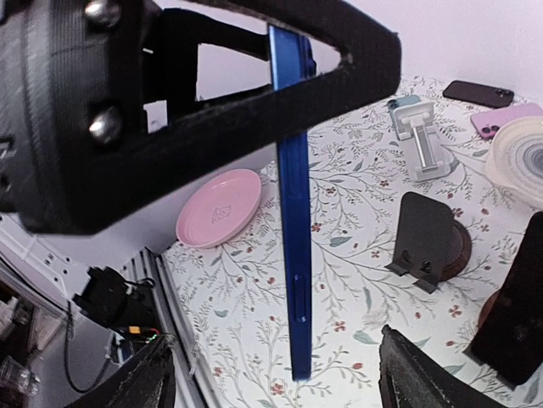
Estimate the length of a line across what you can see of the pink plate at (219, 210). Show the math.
Real size ≈ 19.4 cm
Edge pixels: (185, 244), (256, 173)
Size in pixels = sqrt((256 - 185)^2 + (244 - 173)^2) = 100 px
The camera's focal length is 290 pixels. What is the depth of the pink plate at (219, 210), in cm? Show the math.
Distance from the camera = focal length * real size / size in pixels = 290 * 19.4 / 100 = 56.3 cm
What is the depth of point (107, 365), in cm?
41.8
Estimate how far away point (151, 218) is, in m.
0.625
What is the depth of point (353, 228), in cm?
39.8
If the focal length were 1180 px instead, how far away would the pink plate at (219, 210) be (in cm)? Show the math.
Distance from the camera = focal length * real size / size in pixels = 1180 * 19.4 / 100 = 228.9 cm
